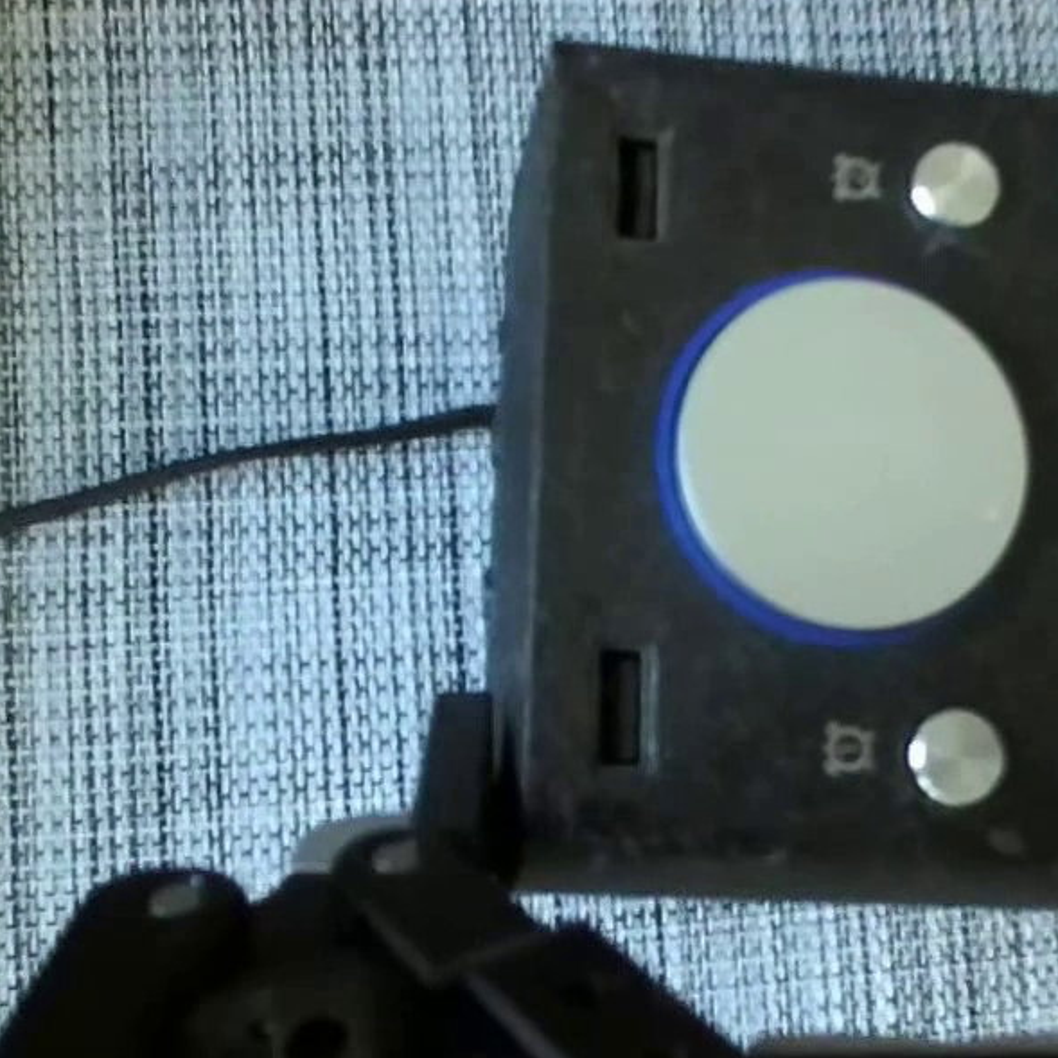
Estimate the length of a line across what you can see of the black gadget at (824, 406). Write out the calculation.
True size: about 9.5 cm
Endpoints: (807, 900), (836, 72)
Apparent size = sqrt((836 - 807)^2 + (900 - 72)^2) = 829 px
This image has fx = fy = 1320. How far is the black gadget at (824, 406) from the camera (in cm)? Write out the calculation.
Depth = focal length * true size / apparent size = 1320 * 9.5 / 829 = 15.1 cm
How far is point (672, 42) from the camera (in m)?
0.23
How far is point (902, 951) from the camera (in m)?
0.21
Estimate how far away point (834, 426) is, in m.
0.15
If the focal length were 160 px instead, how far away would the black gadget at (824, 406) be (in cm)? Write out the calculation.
Depth = focal length * true size / apparent size = 160 * 9.5 / 829 = 1.8 cm
